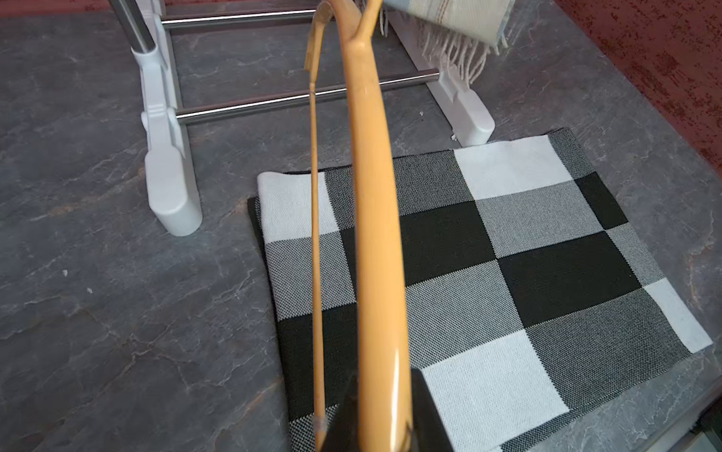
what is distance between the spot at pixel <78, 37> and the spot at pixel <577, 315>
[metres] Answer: About 0.693 m
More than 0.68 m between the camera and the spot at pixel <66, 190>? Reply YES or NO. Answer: NO
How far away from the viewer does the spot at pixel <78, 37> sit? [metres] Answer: About 0.435 m
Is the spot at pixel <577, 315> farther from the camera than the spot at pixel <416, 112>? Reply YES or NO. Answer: NO
